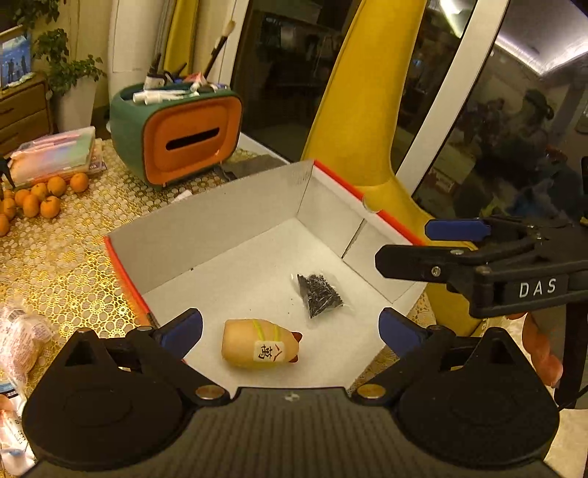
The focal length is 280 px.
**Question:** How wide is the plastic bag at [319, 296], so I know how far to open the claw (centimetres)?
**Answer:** 4.1 cm

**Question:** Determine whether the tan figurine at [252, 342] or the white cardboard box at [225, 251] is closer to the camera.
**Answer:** The tan figurine

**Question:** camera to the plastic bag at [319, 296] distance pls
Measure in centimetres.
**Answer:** 32.4 cm

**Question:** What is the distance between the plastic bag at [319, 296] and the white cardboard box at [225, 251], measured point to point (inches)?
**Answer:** 5.3 in

